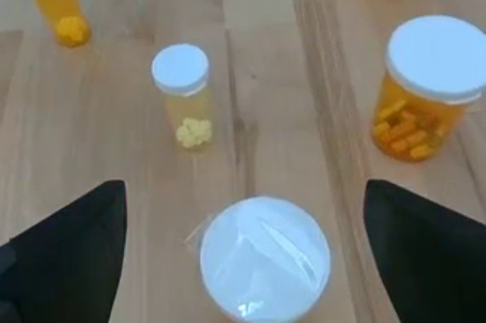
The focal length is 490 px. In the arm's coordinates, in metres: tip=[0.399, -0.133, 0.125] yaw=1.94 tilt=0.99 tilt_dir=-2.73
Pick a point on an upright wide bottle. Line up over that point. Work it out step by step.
Upright wide bottle: at (263, 265)
Where the gripper would land: (247, 291)
Error right in the image ≈ 0.007 m
Error up in the image ≈ 0.009 m
Image right, in the arm's axes = (cos(yaw), sin(yaw)) = (cos(1.94), sin(1.94)) = (-0.361, 0.933)
Image up, in the arm's axes = (-sin(yaw), cos(yaw)) = (-0.933, -0.361)
Move = error right × image right + error up × image up = 0.007 × (-0.361, 0.933) + 0.009 × (-0.933, -0.361) = (-0.011, 0.003) m
New position = tip + move = (0.399, -0.133) + (-0.011, 0.003) = (0.388, -0.130) m
Distance to move = √((-0.011)² + 0.003²) = 0.011 m
Lined up before the move (within 0.02 m)? 0.011 < 0.02, so yes
